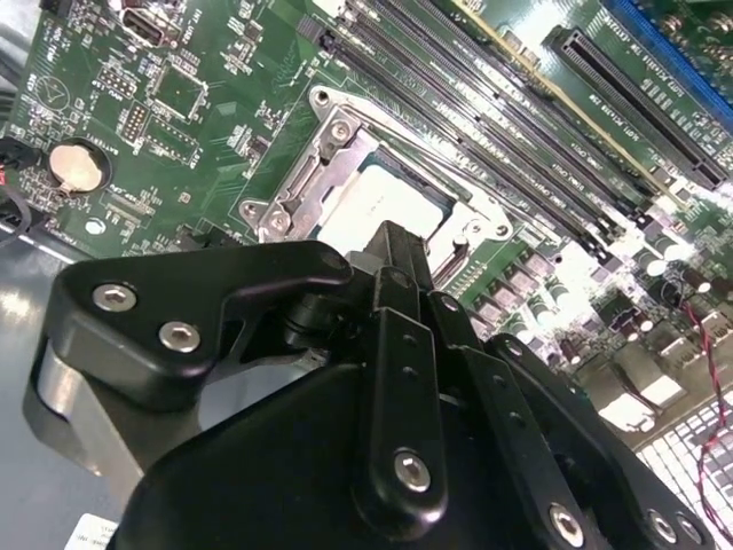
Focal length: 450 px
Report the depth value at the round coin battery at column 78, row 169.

182 millimetres

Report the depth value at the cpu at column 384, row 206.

188 millimetres

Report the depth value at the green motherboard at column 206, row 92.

174 millimetres

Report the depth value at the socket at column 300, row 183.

186 millimetres

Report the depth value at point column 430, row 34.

162 millimetres

